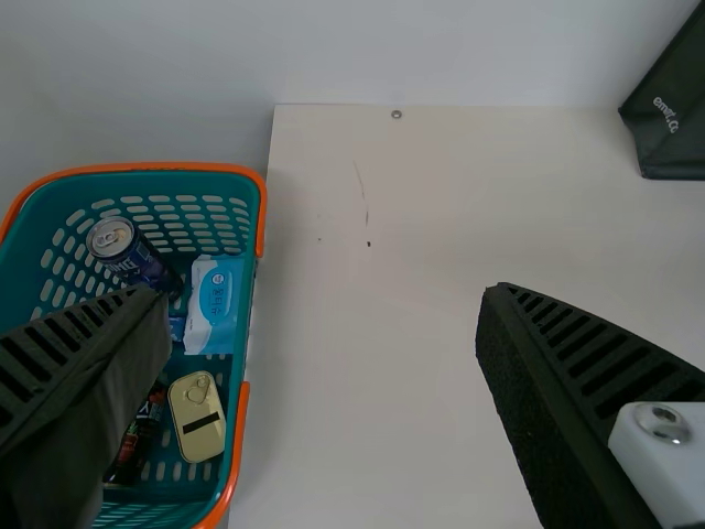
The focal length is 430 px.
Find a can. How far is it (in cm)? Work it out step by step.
Position in the image: (116, 243)
Edges: (121, 277), (151, 245)
Apparent size = √((151 − 121)² + (277 − 245)²) = 44 px
Physical size ≈ 5.1 cm
Distance = focal length × physical size ÷ apparent size = 430 × 5.1 ÷ 44 = 49.8 cm
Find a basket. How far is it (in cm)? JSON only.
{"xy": [194, 209], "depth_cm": 55.4}
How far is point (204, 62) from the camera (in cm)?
53.6
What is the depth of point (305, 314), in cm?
46.3
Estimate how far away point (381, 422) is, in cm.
41.4
